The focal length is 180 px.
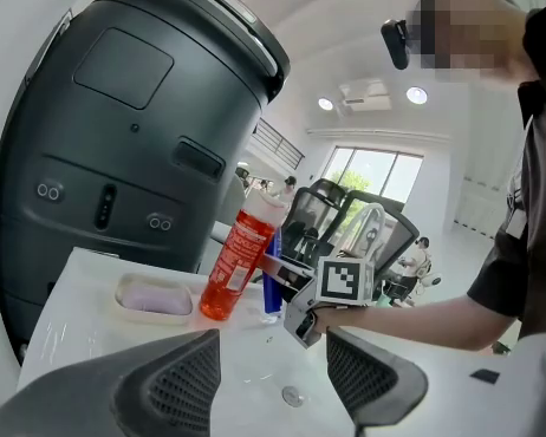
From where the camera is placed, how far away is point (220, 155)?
1.301ft

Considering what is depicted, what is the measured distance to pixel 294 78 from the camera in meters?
4.892

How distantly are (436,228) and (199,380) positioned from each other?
192.88 inches

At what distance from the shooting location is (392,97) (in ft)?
12.199

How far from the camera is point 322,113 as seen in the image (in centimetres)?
593.2

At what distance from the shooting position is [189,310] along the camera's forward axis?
208 millimetres

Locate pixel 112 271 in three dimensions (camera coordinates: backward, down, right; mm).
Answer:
(-186, 64, -217)

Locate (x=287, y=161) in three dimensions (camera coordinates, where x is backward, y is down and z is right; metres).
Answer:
(-6.603, -2.152, 0.545)

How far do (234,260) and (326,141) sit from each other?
7.103 m

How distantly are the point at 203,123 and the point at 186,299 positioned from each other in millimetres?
334

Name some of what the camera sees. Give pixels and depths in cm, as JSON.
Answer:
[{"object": "dark grey machine", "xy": [138, 142], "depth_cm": 27.1}]

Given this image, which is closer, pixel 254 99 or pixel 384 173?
pixel 254 99

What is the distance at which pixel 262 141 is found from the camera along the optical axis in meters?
5.808

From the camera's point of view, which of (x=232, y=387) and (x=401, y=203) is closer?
(x=232, y=387)

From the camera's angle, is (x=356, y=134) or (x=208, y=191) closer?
(x=208, y=191)

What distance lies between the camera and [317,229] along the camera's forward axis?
1477mm

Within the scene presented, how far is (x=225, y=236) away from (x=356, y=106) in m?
5.905

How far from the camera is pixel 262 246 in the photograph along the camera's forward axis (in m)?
0.238
